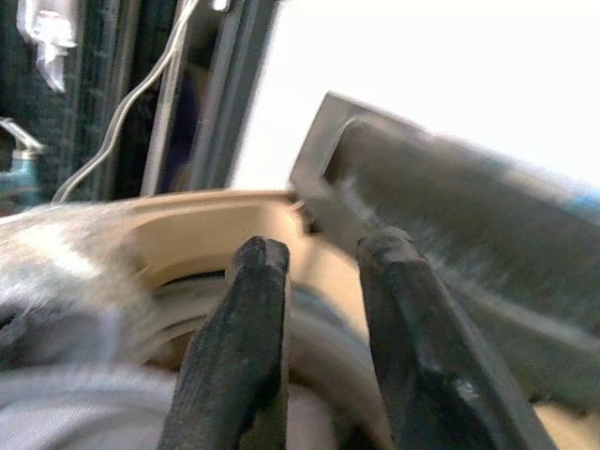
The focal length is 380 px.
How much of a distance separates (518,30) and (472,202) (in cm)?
24.2

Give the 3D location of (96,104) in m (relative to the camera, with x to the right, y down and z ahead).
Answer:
(-0.619, -0.351, 1.140)

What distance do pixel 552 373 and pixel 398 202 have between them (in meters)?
0.194

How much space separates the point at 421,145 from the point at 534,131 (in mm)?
145

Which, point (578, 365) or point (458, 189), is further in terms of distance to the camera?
point (458, 189)

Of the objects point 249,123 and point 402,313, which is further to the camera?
point 249,123

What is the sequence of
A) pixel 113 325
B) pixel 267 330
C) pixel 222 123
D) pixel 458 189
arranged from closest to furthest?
1. pixel 267 330
2. pixel 113 325
3. pixel 458 189
4. pixel 222 123

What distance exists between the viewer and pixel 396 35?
0.538 m

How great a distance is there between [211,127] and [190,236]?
43.0 cm

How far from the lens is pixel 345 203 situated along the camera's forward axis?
1.436 ft

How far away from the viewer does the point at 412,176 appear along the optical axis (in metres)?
0.387

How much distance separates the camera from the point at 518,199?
317 mm

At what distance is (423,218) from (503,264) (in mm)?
85

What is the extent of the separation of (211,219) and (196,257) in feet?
0.160

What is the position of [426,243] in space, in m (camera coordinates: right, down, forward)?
(0.123, 0.022, 0.372)

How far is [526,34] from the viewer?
430 mm

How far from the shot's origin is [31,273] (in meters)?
0.243

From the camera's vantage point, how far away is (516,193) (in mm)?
320

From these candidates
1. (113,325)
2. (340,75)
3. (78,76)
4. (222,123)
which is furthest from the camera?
(78,76)

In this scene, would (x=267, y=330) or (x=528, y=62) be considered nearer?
(x=267, y=330)

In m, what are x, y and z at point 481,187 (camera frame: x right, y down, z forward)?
(0.163, -0.029, 0.340)

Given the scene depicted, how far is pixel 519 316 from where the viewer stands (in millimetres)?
308

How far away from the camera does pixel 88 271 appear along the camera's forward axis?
0.914 ft
